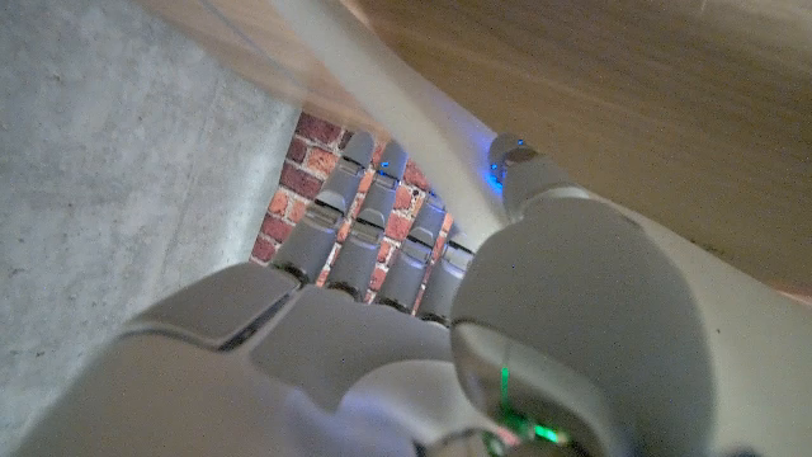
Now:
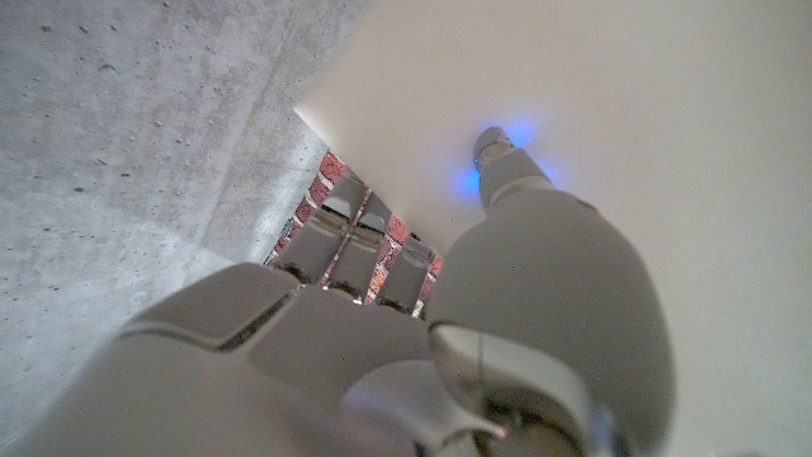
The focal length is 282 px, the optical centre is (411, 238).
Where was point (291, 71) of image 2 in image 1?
[199, 208]
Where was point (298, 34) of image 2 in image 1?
[200, 179]
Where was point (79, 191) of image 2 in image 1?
out of view
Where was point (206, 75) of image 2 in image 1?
[116, 242]
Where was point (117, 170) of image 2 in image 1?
[32, 354]
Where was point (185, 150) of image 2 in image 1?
[103, 308]
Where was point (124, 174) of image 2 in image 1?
[40, 354]
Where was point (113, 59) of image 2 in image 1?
[22, 263]
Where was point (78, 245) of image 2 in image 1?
out of view
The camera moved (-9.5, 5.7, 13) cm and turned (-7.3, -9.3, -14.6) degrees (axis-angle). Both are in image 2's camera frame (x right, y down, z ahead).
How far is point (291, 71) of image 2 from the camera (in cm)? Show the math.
In image 1: (199, 208)
Lens distortion: small, but non-square pixels can throw off triangulation
Depth ~ 58.6 cm
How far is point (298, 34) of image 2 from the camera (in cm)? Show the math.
In image 1: (200, 179)
Lens distortion: small, but non-square pixels can throw off triangulation
Depth ~ 55.2 cm
